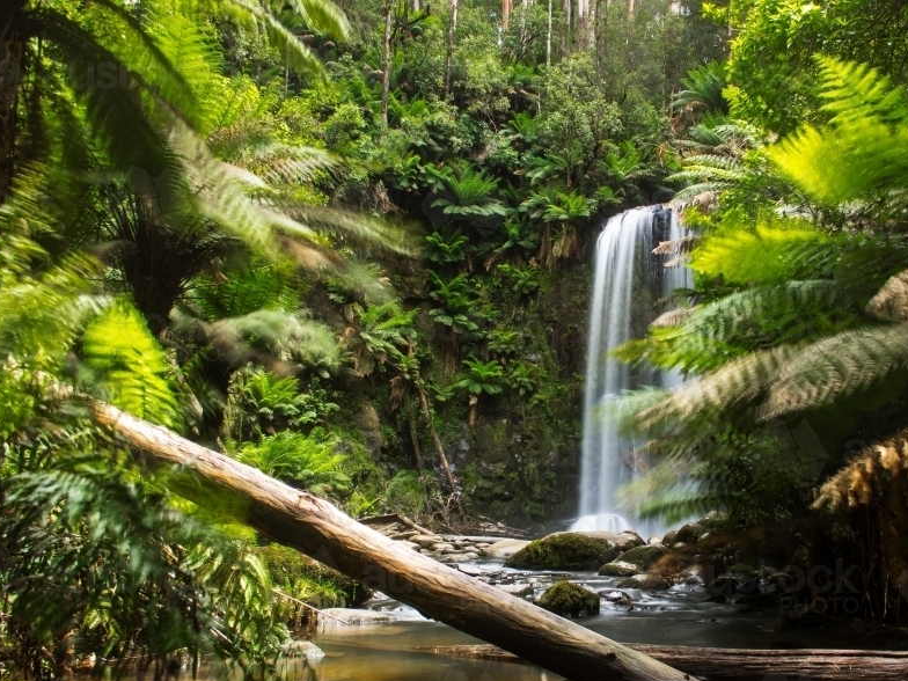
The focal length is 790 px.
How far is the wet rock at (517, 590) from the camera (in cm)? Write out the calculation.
Edge pixels: (496, 586), (533, 588)
Real size ~ 28.0 cm
Size in pixels = sqrt((533 - 496)**2 + (588 - 586)**2) = 37 px
Distance = focal length * real size / size in pixels = 790 * 28.0 / 37 = 597.8 cm
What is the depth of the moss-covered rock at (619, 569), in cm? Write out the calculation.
Edge pixels: (598, 570), (640, 570)
Real size ~ 37.4 cm
Size in pixels = 640 - 598 = 42 px
Distance = focal length * real size / size in pixels = 790 * 37.4 / 42 = 703.5 cm
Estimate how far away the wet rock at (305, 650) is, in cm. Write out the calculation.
Edge pixels: (282, 644), (325, 656)
Real size ~ 21.4 cm
Size in pixels = sqrt((325 - 282)**2 + (656 - 644)**2) = 45 px
Distance = focal length * real size / size in pixels = 790 * 21.4 / 45 = 375.7 cm
